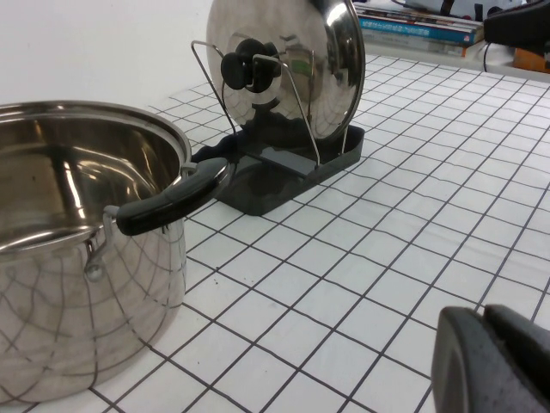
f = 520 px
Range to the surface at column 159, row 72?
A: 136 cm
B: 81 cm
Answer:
B
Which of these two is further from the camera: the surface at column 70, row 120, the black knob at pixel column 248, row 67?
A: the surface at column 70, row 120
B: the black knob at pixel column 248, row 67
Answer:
B
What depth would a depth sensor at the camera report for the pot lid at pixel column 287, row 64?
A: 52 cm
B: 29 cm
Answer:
A
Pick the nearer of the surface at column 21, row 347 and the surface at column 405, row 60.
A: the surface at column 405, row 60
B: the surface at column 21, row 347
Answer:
B
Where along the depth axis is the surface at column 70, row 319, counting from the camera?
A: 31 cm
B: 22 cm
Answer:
A
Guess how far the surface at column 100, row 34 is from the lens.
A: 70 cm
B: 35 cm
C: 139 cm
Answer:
A
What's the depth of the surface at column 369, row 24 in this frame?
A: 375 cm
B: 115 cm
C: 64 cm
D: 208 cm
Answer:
B
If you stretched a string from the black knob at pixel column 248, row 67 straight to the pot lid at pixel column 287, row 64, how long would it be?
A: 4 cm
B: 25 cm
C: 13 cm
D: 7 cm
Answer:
A
